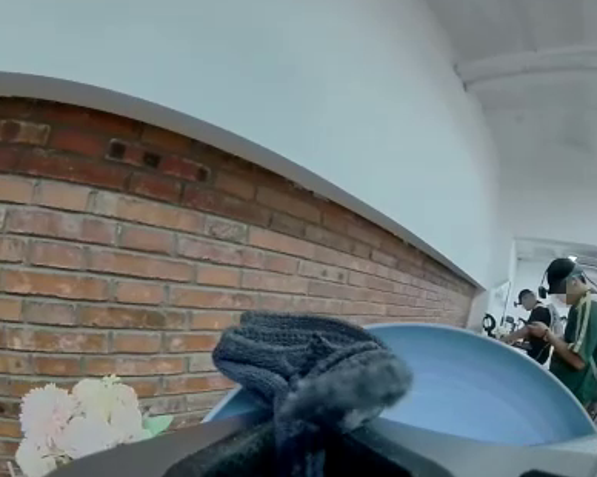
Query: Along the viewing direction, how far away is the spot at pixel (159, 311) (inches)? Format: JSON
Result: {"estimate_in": 19.1}
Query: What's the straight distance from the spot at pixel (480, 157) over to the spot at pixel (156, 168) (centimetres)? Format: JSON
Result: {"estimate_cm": 216.3}
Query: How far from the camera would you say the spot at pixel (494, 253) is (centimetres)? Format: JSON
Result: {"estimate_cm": 216.8}
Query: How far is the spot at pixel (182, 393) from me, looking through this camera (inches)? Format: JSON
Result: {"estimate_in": 19.4}
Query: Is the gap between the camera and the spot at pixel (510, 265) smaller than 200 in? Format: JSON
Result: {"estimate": true}
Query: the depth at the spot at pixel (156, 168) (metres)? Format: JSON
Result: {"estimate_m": 0.499}
